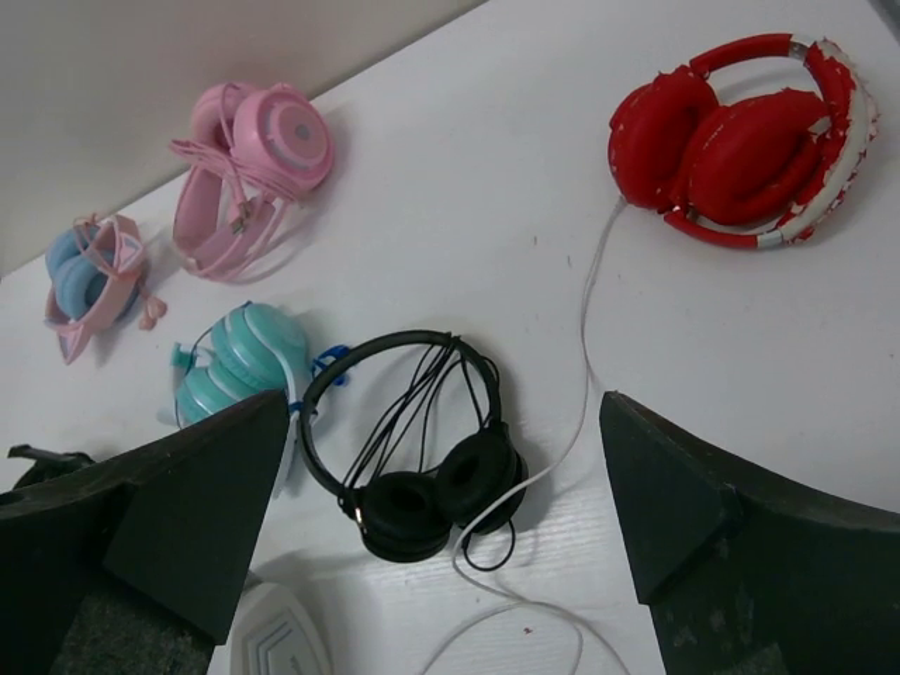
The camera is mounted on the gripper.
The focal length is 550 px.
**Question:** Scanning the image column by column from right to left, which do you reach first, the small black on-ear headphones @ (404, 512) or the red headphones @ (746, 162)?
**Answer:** The red headphones

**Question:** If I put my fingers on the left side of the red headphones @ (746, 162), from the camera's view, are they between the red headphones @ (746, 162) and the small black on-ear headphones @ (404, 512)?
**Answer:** Yes

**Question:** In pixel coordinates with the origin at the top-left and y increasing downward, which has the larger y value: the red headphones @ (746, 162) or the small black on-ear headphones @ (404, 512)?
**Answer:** The small black on-ear headphones

